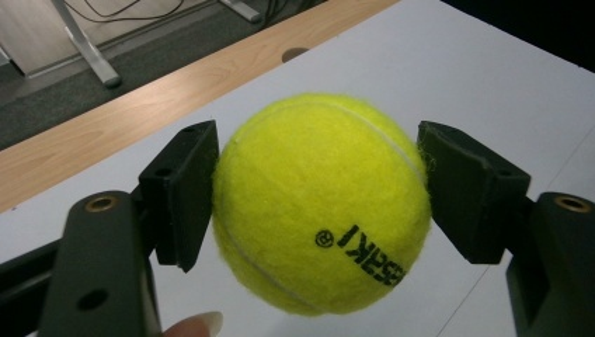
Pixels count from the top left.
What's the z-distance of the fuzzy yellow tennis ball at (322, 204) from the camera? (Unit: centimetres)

roughly 7 cm

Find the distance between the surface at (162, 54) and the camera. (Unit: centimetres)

roughly 147 cm

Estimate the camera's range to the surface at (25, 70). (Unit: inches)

roughly 54 in

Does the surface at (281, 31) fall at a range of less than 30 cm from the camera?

no

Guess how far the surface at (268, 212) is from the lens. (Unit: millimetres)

roughly 69 mm

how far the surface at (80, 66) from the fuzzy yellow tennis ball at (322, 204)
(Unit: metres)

roughly 1.73 m

